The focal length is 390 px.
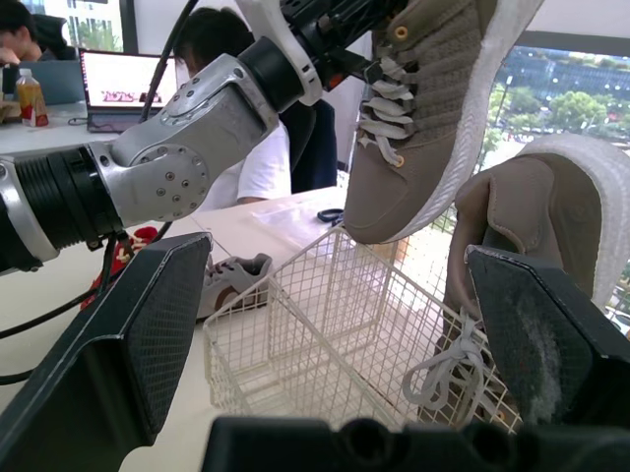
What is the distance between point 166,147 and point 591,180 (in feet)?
0.819

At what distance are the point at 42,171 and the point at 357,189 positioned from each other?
0.190 m

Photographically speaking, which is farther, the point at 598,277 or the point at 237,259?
the point at 237,259

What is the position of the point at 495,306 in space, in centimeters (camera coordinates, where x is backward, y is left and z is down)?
(-8.7, -4.1, 1.6)

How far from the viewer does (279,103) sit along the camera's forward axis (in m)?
0.240

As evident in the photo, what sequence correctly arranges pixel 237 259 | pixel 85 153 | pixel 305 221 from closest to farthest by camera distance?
pixel 85 153
pixel 237 259
pixel 305 221

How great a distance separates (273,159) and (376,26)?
27.52 inches

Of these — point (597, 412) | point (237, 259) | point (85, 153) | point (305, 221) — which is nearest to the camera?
point (597, 412)

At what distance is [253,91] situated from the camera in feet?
0.742

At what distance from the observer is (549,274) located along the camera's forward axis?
0.075 meters

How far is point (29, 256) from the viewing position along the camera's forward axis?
0.203m

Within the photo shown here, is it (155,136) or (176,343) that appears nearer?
(176,343)

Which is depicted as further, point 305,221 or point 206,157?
point 305,221

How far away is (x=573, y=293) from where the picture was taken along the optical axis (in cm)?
7.0

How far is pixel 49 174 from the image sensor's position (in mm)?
203

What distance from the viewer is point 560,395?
0.065m

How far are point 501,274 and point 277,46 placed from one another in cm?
19.6

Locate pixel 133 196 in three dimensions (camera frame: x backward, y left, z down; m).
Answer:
(-0.220, 0.104, -0.023)

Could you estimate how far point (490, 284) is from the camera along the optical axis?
0.296 feet

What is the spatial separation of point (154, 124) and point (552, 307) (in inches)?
8.79

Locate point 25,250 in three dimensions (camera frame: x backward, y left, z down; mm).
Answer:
(-201, 152, 8)

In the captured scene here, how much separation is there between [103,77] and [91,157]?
1012 millimetres

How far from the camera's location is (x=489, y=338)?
0.089 meters
